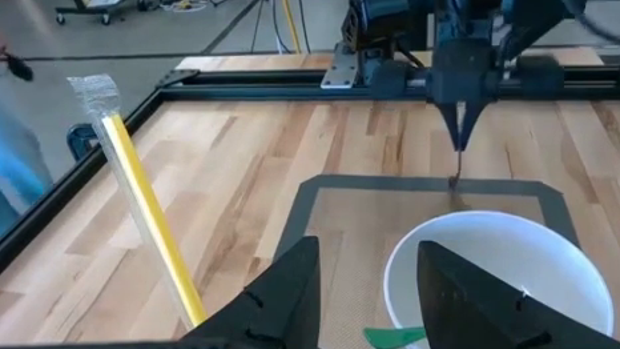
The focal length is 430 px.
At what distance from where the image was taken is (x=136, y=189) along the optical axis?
160 mm

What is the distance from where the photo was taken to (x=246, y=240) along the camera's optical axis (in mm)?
464

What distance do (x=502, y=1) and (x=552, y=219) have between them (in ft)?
0.73

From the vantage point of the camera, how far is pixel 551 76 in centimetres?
39.5

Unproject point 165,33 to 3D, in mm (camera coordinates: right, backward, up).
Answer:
(-1119, -3428, 1091)

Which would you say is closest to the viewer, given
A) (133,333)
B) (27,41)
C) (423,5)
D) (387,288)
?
(387,288)

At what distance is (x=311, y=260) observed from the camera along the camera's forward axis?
91mm

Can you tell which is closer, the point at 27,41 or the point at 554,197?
the point at 554,197

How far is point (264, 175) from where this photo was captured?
0.55 metres

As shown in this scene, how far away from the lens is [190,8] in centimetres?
383.5

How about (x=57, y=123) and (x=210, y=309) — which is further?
(x=57, y=123)

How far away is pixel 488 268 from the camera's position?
1.172 feet

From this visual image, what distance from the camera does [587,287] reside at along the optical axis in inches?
11.29

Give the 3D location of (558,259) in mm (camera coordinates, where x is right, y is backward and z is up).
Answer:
(189, -316, -64)

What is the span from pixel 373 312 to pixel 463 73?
0.730ft

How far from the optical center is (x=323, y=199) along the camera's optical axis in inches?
19.68

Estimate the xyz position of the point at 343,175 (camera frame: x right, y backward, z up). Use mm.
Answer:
(42, -529, -1)

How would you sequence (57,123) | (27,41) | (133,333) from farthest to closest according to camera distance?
(27,41)
(57,123)
(133,333)

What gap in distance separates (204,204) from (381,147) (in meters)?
0.23

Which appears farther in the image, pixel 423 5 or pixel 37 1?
pixel 37 1

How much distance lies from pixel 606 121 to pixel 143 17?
3.93 m

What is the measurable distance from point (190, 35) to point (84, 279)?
3.18m

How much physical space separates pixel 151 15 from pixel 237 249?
12.773 feet
